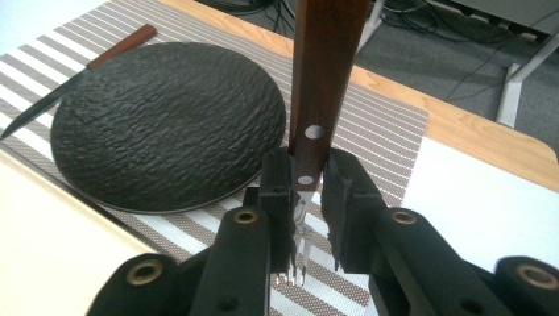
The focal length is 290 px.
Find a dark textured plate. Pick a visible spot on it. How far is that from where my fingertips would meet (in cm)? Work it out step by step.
Where the fingertips would meet: at (301, 174), depth ≈ 11.2 cm
Dark textured plate: at (169, 121), depth ≈ 27.8 cm
Forward = object depth − fingertip depth = 27.8 − 11.2 = 16.6 cm
Right of the fingertips ≈ -11.5 cm
Down from the fingertips ≈ -4.2 cm
Total distance = √(forward² + right² + down²) = √(16.6² + (-11.5)² + (-4.2)²) = 20.6 cm
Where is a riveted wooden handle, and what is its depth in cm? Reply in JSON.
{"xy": [147, 32], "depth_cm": 35.3}
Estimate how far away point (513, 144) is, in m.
0.345
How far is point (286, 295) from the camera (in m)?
0.210
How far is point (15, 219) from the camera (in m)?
0.220
